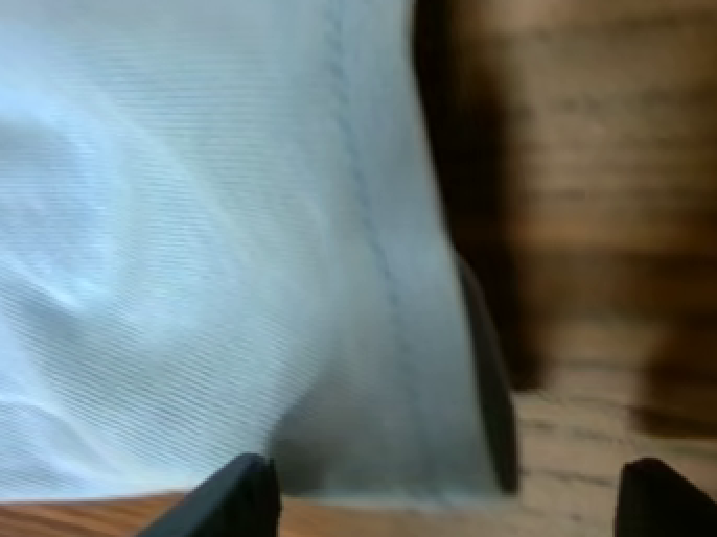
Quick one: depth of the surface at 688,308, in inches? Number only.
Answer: 3.7
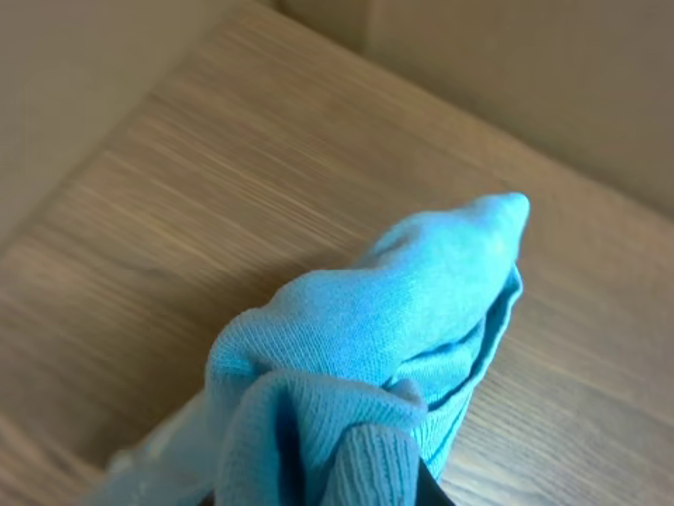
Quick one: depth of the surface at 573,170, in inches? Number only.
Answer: 15.5
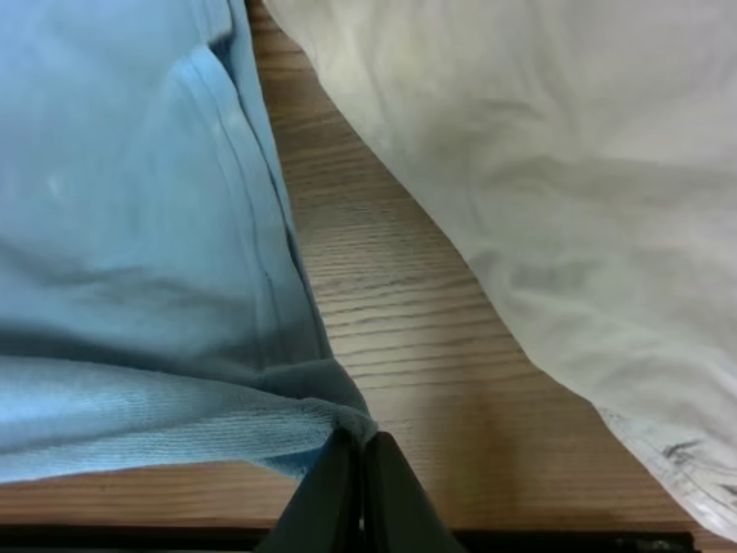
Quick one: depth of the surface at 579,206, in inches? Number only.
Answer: 8.3
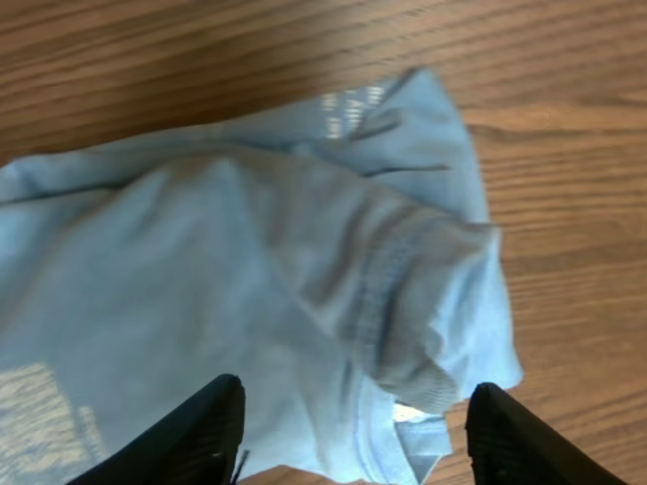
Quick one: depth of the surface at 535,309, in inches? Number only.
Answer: 8.6
